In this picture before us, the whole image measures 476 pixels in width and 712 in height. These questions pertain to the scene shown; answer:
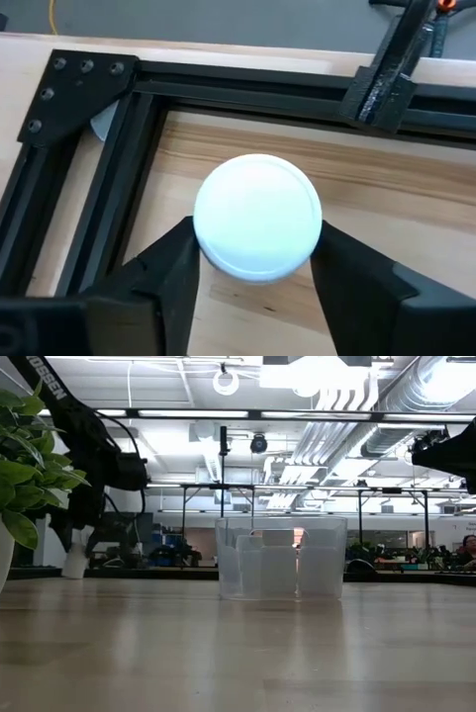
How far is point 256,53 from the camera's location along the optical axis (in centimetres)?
18.1

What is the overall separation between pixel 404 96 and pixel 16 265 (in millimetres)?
211

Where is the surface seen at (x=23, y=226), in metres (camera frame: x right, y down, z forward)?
(-0.119, 0.027, 0.173)

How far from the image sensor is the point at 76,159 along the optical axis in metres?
0.195

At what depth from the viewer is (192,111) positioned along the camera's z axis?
18.6 cm

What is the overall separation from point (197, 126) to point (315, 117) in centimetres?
6.6

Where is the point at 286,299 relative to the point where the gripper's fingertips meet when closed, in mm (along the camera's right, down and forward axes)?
(15, 37, 41)

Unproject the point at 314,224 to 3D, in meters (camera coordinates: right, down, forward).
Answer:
(0.022, 0.014, 0.094)

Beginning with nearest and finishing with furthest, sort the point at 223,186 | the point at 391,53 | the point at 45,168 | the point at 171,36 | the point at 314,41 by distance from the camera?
the point at 223,186
the point at 391,53
the point at 45,168
the point at 314,41
the point at 171,36

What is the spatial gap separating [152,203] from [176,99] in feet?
0.194

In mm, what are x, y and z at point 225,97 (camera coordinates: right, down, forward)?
(-6, -42, 167)

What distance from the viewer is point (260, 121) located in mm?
175

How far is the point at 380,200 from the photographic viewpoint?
15.2 cm

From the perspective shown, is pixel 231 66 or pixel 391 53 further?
pixel 231 66

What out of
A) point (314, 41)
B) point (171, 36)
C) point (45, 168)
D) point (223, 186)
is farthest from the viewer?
point (171, 36)

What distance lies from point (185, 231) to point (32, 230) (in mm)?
133

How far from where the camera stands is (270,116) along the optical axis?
0.572 ft

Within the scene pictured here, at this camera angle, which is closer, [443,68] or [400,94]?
[400,94]

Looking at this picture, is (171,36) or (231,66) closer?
(231,66)

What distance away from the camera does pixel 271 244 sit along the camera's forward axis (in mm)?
93

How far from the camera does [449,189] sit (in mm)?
147

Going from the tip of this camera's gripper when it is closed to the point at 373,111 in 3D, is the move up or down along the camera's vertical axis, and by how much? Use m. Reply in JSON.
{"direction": "up", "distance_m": 0.048}

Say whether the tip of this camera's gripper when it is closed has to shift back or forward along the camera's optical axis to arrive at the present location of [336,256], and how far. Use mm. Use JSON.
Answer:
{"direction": "back", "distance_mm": 25}

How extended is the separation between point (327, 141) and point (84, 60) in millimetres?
144

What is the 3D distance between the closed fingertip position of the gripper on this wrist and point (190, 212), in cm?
7.0

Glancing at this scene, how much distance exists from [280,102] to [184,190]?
0.069m

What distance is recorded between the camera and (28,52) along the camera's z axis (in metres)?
0.227
